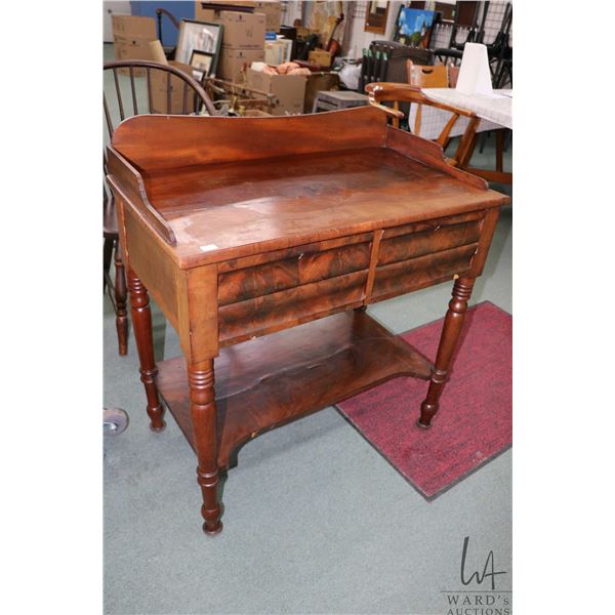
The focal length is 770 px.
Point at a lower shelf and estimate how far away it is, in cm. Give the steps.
Location: (291, 375)
Opposite edges: (170, 410), (408, 344)
Apparent size = sqrt((408 - 170)^2 + (410 - 344)^2) = 247 px
Actual size ≈ 78.0 cm
Depth = focal length * actual size / apparent size = 770 * 78.0 / 247 = 243.2 cm
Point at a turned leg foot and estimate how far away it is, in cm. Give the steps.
Location: (206, 441)
Opposite edges: (200, 363), (212, 533)
Apparent size = sqrt((212 - 200)^2 + (533 - 363)^2) = 170 px
Actual size ≈ 43.3 cm
Depth = focal length * actual size / apparent size = 770 * 43.3 / 170 = 196.1 cm
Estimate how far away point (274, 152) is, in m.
2.19
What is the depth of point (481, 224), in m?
2.12
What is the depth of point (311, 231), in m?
1.79
